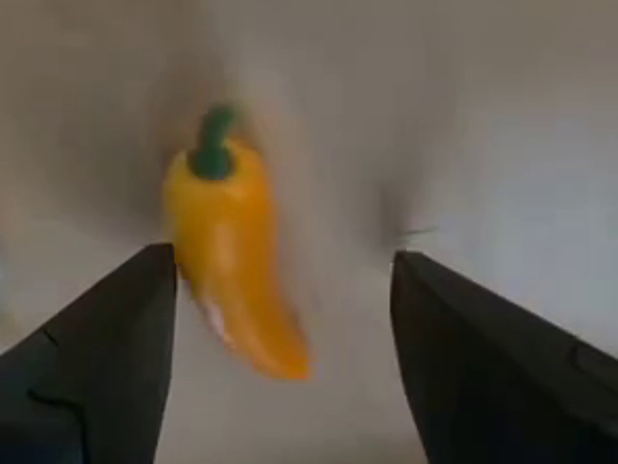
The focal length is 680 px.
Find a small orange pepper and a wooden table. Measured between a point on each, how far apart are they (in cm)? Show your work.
Small orange pepper: at (233, 257), depth ≈ 9.8 cm
Wooden table: at (600, 94), depth ≈ 8.9 cm
Difference across the image ≈ 5.4 cm
Depth difference = 9.8 − 8.9 = 0.9 cm
Distance = √(difference across the image² + depth difference²) = √(5.4² + 0.9²) = 5.5 cm
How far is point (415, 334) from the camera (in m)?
0.095
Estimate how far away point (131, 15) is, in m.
0.091
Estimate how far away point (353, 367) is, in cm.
12.5
